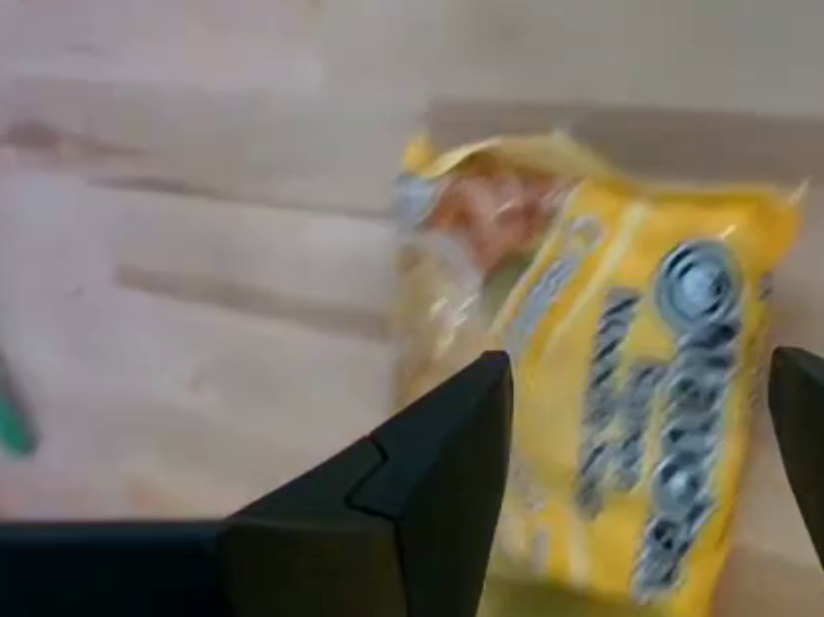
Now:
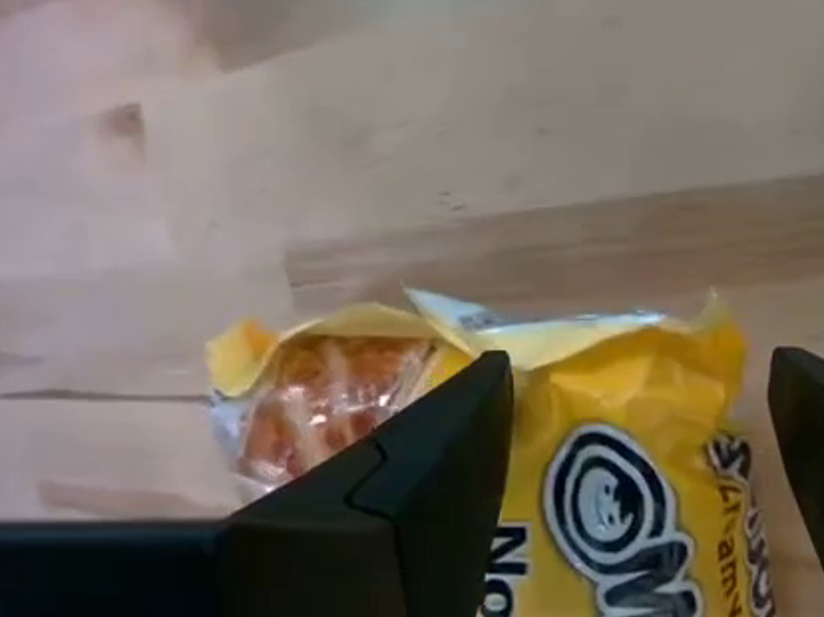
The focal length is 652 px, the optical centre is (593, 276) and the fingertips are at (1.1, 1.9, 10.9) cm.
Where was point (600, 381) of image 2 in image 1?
[712, 218]
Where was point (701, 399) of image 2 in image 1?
[771, 247]
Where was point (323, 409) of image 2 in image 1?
[500, 200]
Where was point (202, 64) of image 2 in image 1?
out of view
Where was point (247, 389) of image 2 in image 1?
[438, 175]
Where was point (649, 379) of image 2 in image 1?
[744, 225]
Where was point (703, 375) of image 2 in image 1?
[775, 235]
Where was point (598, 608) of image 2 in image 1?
[676, 351]
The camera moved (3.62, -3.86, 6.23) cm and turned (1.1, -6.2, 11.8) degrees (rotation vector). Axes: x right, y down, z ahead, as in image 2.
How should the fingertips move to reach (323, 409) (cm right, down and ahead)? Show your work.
In image 1: (500, 200)
Lens distortion: small
With the camera's turn undone = (500, 200) rotated by (-1.1, 6.2, -11.8) degrees = (559, 226)
Parallax in x = 559 − 323 = 236 px
Pixels from centre = 559 − 593 = -34 px
Depth = (focal length × move right − pixels from centre × move ahead) / parallax = (652 × 3.62 − (-34) × 6.23) / 236 = (2360.24 − (-211.82)) / 236 = 2572.06 / 236 = 10.9 cm
Right of the camera = (x − centre x) × depth / focal length = (323 − 593) × 10.9 / 652 = -4.5 cm
Down from the camera = (y − centre y) × depth / focal length = (409 − 276) × 10.9 / 652 = 2.2 cm
Offset = (right, down, depth) − fingertips = (-4.5, 2.2, 10.9) − (1.1, 1.9, 10.9) = (-5.6, 0.3, 0.0) cm
Would closing now pinch that exact spot? no
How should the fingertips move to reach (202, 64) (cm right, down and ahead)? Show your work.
In image 1: out of view, so can't triangulate
Depth ≈ 16.4 cm
Right of the camera ≈ -10.0 cm
Down from the camera ≈ -5.4 cm
Offset = (right, down, depth) − fingertips = (-10.0, -5.4, 16.4) − (1.1, 1.9, 10.9) = (-11.1, -7.3, 5.5) cm
Would closing now pinch that exact spot? no
